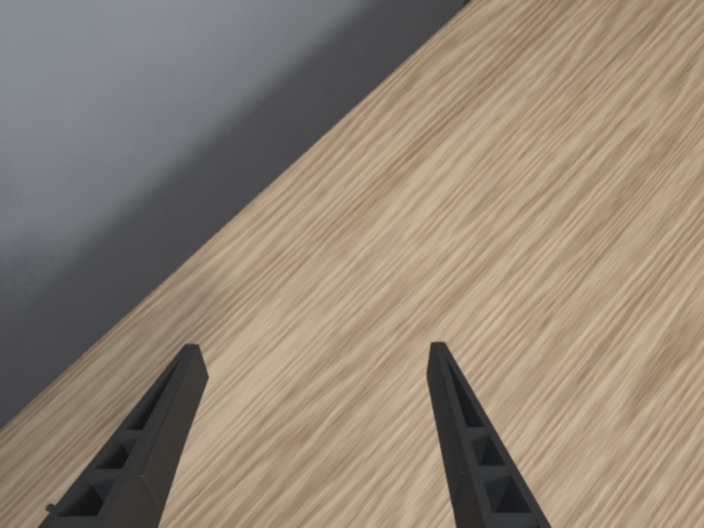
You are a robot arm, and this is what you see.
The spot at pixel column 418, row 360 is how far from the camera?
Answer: ~22.2 cm
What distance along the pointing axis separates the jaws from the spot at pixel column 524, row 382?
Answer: ~6.6 cm
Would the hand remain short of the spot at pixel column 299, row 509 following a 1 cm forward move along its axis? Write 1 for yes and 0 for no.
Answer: 1
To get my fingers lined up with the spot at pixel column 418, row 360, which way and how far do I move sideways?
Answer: right by 4.7 cm
